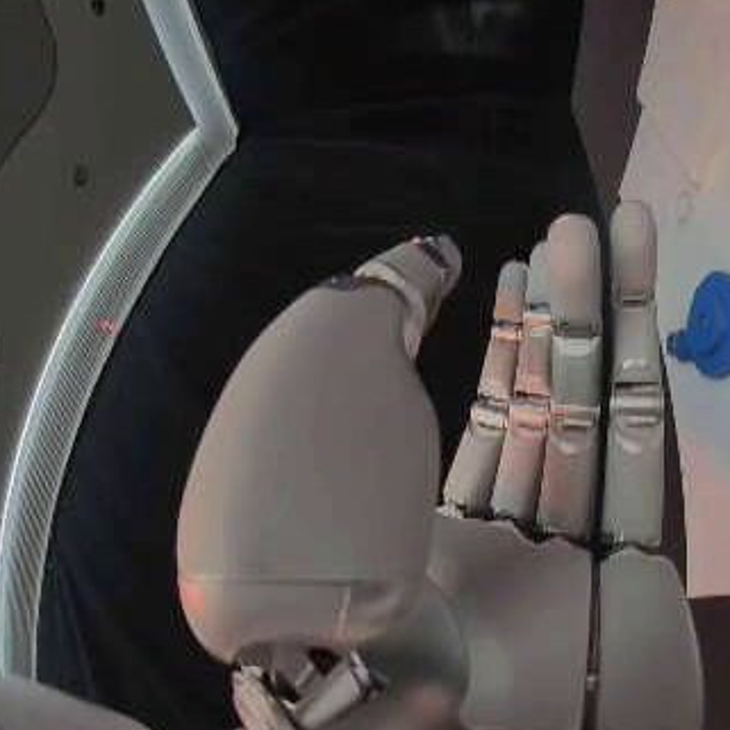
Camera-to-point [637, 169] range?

23.8 cm.

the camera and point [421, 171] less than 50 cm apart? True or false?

False.

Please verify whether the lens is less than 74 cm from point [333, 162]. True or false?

False.

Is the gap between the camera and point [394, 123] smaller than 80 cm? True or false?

False.

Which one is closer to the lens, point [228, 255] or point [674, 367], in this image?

Point [674, 367].

